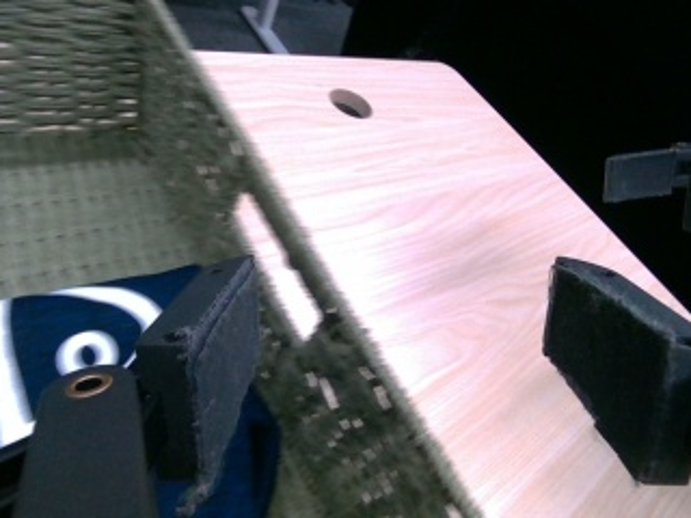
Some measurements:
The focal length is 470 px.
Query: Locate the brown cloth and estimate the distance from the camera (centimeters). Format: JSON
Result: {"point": null, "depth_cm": null}
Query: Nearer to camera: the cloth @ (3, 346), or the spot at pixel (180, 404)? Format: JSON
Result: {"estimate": "spot at pixel (180, 404)"}
